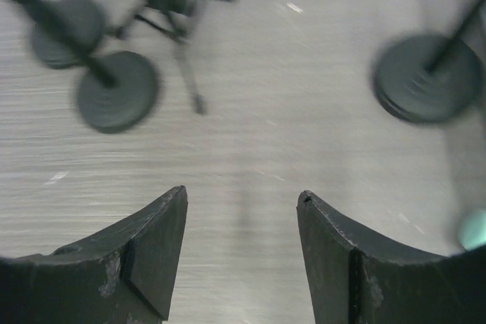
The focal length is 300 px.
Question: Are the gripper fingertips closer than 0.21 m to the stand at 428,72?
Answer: no

